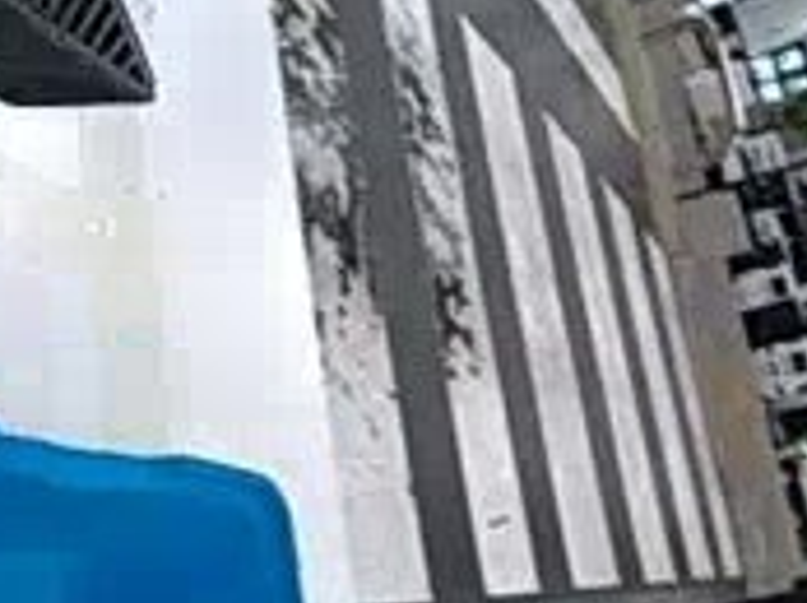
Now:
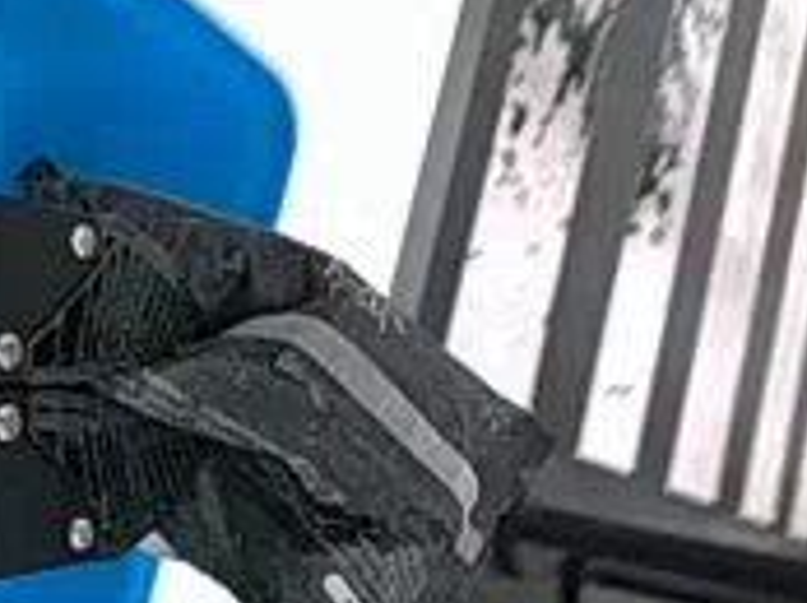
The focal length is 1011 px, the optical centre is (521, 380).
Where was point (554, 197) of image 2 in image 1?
[372, 375]
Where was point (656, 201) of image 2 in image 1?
[461, 340]
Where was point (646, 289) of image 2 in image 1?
[484, 419]
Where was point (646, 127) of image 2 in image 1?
[427, 280]
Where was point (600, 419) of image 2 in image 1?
[493, 555]
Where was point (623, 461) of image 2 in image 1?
[528, 582]
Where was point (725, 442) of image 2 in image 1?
[606, 522]
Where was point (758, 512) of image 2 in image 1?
[659, 573]
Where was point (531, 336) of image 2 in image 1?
[404, 509]
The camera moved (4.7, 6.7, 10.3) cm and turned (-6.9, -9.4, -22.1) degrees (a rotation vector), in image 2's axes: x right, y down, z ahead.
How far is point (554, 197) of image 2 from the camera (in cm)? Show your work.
In image 1: (372, 375)
Lens distortion: small
Without the rotation = (372, 375) rotated by (6.9, 9.4, 22.1) degrees = (571, 232)
Shift in y = 232 - 197 = 35 px
Pixels from centre = 232 - 380 = -148 px
Depth = (focal length · move down - pixels from centre · move ahead) / shift = (1011 · 6.7 - (-148) · 10.3) / 35 = (6773.7 - (-1524.4)) / 35 = 8298.1 / 35 = 237.1 cm
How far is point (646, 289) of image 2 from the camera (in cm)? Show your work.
In image 1: (484, 419)
Lens distortion: small
Without the rotation = (484, 419) rotated by (6.9, 9.4, 22.1) degrees = (658, 315)
Shift in y = 315 - 289 = 26 px
Pixels from centre = 315 - 380 = -65 px
Depth = (focal length · move down - pixels from centre · move ahead) / shift = (1011 · 6.7 - (-65) · 10.3) / 26 = (6773.7 - (-669.5)) / 26 = 7443.2 / 26 = 286.3 cm
